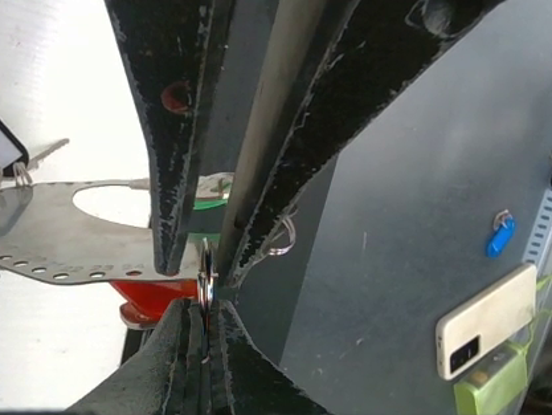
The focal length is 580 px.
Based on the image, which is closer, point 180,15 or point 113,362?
point 180,15

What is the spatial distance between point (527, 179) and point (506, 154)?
58 mm

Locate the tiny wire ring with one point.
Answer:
(207,293)

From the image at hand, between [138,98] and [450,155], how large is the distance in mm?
534

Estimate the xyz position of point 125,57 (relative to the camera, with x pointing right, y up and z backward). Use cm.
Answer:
(-2.1, 2.1, -7.9)

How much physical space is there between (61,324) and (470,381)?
0.493 m

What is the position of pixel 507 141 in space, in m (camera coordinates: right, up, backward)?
(0.240, 0.068, -0.637)

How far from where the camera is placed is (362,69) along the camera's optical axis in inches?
3.13

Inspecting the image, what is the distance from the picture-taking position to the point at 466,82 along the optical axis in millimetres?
573

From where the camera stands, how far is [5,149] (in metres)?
0.326

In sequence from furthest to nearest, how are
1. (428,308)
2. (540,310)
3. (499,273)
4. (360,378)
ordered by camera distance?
(540,310) → (499,273) → (428,308) → (360,378)

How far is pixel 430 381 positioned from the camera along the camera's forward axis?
0.660 metres

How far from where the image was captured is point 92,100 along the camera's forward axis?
35.3 cm

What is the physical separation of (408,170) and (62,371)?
351 mm

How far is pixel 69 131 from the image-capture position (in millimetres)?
349

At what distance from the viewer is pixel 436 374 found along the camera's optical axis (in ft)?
2.168

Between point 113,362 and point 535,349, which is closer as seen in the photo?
point 113,362

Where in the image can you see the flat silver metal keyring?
(40, 236)

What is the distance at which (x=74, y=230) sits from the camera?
0.581 ft
